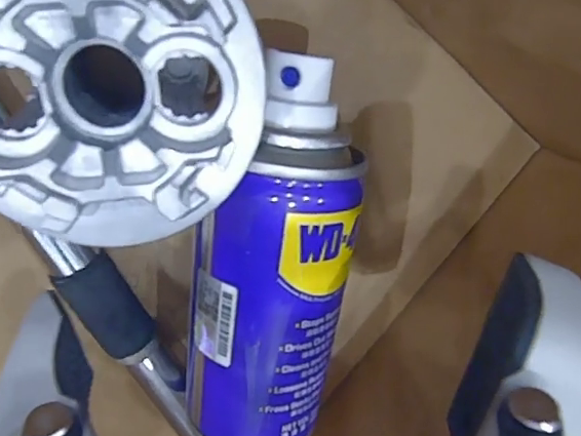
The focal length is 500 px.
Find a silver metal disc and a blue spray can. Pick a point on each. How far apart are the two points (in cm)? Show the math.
Silver metal disc: pixel (114, 45), depth ≈ 8.4 cm
Blue spray can: pixel (273, 255), depth ≈ 12.4 cm
Difference across the image ≈ 4.5 cm
Depth difference = 12.4 − 8.4 = 4.0 cm
Distance = √(difference across the image² + depth difference²) = √(4.5² + 4.0²) = 6.0 cm
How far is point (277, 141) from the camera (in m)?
0.118
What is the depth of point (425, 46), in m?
0.148
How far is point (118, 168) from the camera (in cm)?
9.3
